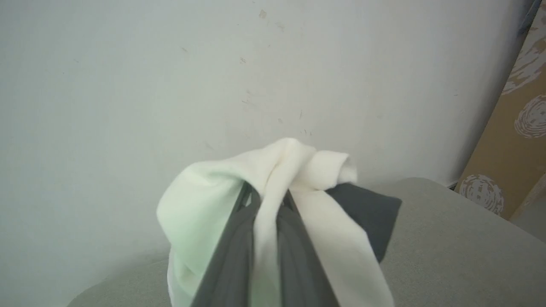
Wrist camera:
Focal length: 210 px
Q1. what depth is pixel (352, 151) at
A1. Maybe 0.674 m.

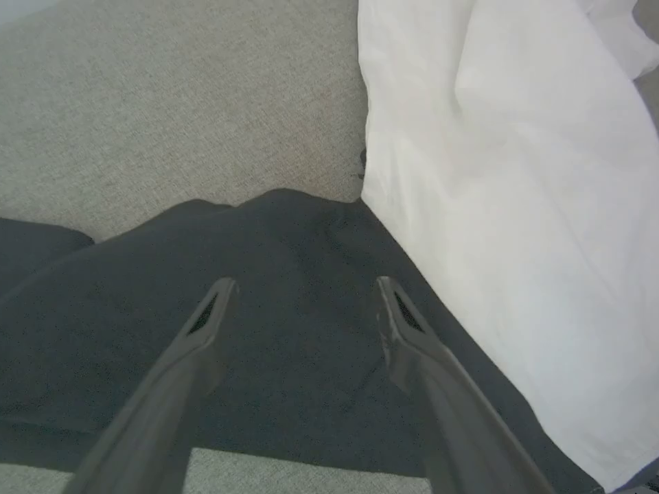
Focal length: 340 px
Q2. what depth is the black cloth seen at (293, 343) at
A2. Maybe 0.180 m.

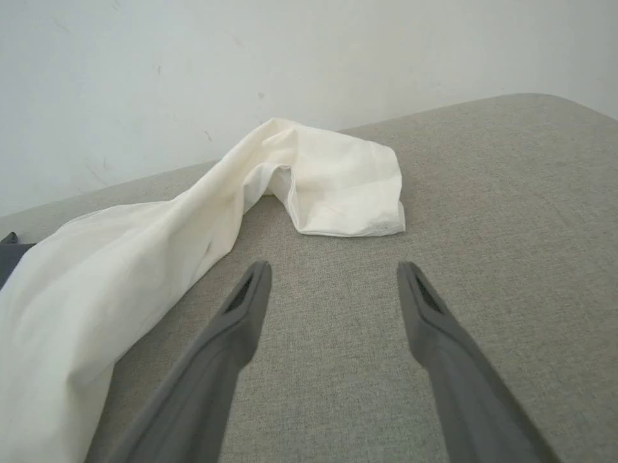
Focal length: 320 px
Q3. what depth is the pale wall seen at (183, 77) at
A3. Maybe 0.553 m.

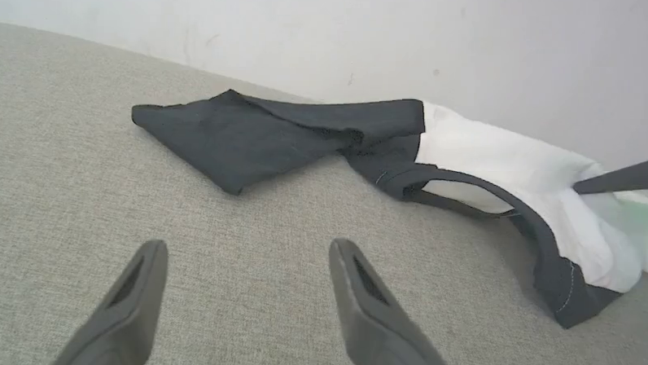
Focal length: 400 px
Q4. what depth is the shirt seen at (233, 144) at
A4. Maybe 0.311 m.

